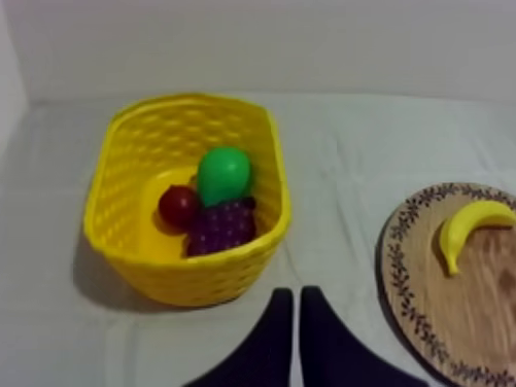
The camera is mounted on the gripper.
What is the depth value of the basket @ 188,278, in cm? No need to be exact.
~31 cm
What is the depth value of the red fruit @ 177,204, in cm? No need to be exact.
~41 cm
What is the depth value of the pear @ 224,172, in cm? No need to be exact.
~42 cm
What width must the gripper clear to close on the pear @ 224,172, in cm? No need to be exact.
~6 cm
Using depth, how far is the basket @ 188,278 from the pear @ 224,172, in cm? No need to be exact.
~15 cm
